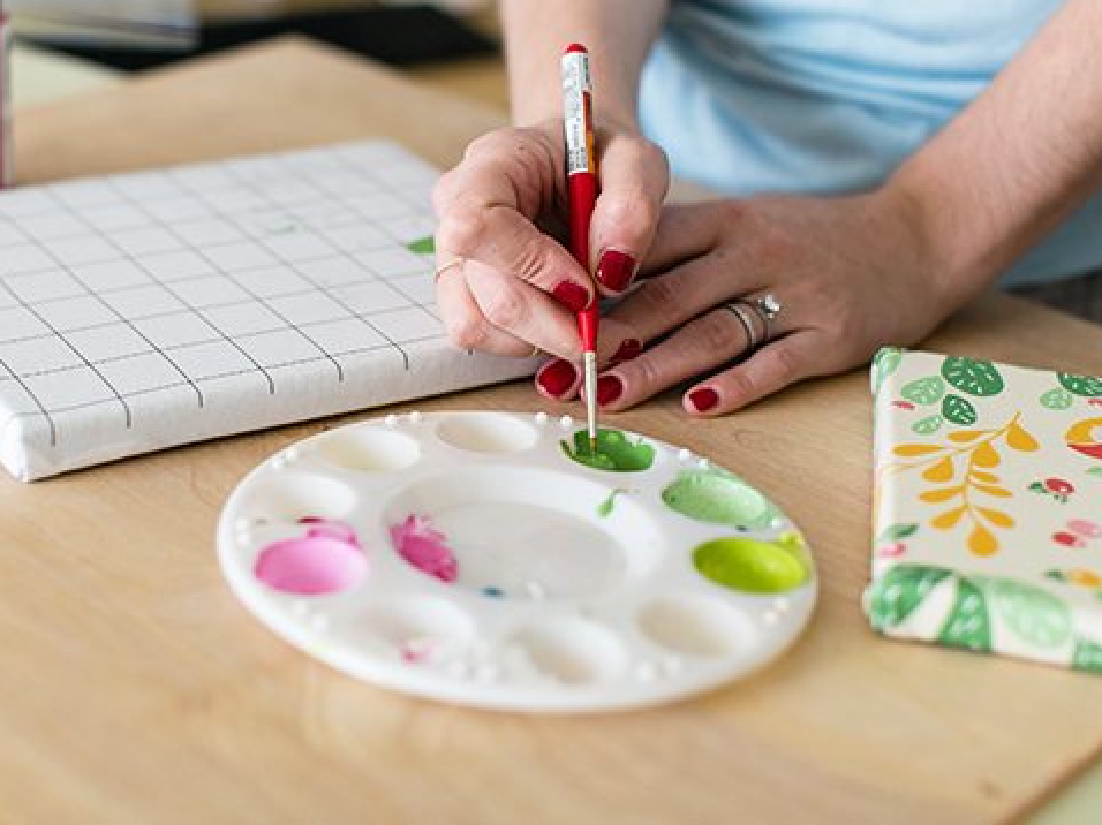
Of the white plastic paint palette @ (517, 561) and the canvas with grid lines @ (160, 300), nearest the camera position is the white plastic paint palette.
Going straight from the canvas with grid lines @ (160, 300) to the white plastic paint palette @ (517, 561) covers 8 in.
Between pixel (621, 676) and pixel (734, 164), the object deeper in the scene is pixel (734, 164).
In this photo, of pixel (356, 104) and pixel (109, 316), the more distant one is pixel (356, 104).
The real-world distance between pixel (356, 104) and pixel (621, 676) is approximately 20 in.
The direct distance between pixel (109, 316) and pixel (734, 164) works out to 15 in.
